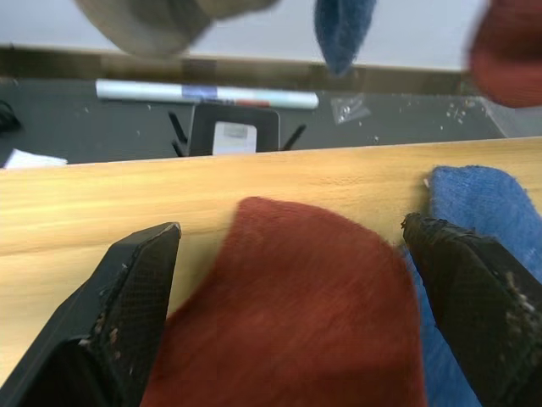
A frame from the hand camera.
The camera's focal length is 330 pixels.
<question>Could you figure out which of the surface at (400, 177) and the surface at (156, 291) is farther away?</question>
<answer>surface at (400, 177)</answer>
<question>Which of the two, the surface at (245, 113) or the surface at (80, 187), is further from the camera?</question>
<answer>surface at (245, 113)</answer>
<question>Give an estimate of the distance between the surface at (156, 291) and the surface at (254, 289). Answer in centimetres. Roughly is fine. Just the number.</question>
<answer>3</answer>
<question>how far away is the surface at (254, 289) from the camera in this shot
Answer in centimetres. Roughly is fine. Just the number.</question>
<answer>10</answer>
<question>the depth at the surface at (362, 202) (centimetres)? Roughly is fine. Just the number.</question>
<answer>14</answer>
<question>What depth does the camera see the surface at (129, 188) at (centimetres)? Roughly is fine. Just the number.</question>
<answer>13</answer>
